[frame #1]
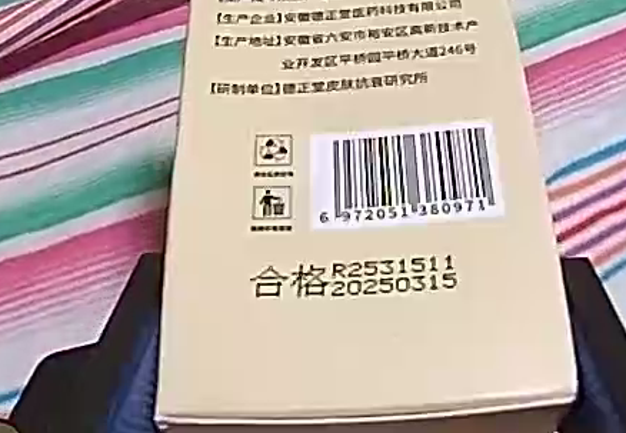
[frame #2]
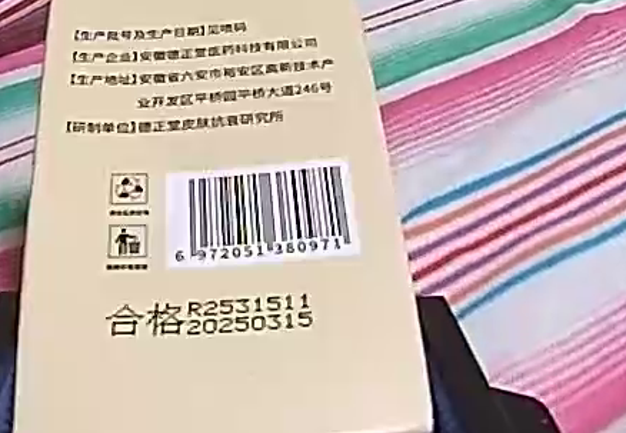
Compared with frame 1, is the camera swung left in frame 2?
no

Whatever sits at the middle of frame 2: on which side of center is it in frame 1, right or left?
right

